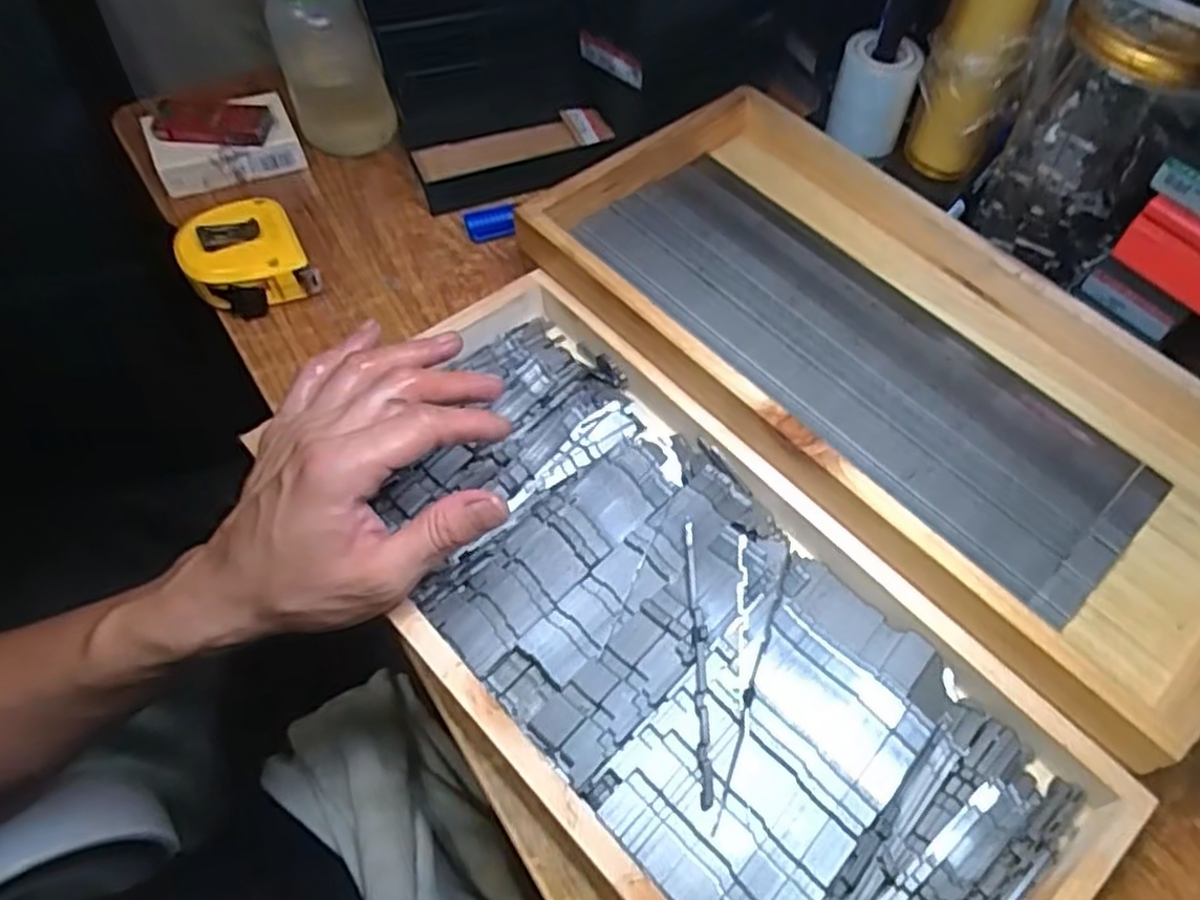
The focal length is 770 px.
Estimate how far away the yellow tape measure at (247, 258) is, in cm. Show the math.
Endpoints: (212, 206), (266, 315)
True size ≈ 7.4 cm
Apparent size = √((266 - 212)² + (315 - 206)²) = 122 px
Distance = focal length · true size / apparent size = 770 · 7.4 / 122 = 46.7 cm
